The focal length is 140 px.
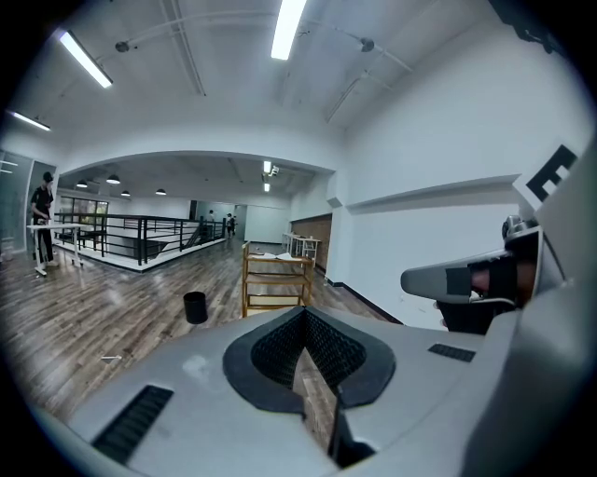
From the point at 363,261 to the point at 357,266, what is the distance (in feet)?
0.522

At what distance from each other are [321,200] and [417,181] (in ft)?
8.316

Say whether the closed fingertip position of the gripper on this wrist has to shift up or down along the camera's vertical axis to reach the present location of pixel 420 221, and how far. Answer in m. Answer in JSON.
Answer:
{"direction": "up", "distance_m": 0.234}

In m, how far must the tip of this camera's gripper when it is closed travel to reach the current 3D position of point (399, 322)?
1.832

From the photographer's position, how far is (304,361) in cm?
88.3

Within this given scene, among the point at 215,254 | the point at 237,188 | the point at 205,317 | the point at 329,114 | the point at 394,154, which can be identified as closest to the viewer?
the point at 205,317

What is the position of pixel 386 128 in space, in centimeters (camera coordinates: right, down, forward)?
(115.3, -149.4, 144.9)

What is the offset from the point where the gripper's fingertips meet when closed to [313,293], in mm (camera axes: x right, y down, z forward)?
(191, 826, 2024)

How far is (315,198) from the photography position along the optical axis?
13.023ft

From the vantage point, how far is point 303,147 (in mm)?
2209

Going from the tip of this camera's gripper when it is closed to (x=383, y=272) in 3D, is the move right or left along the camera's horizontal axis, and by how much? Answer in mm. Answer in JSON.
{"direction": "right", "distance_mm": 1062}

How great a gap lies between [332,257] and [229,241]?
15.083 ft

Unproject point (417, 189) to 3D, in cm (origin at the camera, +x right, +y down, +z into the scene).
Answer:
(116.4, -49.0, 114.3)

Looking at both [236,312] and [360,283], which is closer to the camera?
[236,312]

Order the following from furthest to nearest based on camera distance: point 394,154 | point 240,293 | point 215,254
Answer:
point 215,254 > point 240,293 > point 394,154

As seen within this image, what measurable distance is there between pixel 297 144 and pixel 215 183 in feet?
14.512

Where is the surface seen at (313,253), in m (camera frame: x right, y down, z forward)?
(0.372, 0.460, 4.117)

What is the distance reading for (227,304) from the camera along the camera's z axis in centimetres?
153.0

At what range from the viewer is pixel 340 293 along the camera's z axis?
222.6 cm

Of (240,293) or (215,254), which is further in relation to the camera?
(215,254)

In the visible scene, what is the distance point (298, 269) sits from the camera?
338.7 cm

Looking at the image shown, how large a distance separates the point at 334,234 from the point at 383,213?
1.031 m

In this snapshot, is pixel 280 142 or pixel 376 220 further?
pixel 280 142

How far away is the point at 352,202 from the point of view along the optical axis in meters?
2.214

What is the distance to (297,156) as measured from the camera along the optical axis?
219.5 cm

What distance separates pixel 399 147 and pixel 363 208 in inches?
41.45

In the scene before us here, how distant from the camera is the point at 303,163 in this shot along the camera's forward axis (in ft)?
7.398
